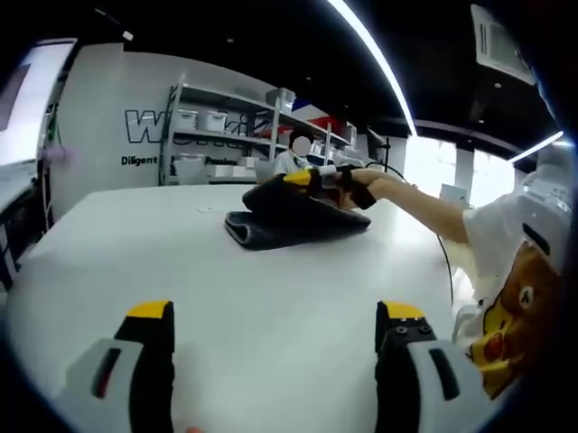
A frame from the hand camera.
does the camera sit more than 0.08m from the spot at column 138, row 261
Yes.
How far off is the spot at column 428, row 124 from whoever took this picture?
Close to 397.6cm.
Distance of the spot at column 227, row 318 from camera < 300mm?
Yes.
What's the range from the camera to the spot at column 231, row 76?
Close to 250.7cm.
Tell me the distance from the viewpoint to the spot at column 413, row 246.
It's about 39.7cm away.
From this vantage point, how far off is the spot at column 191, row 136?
Roughly 232.0cm.
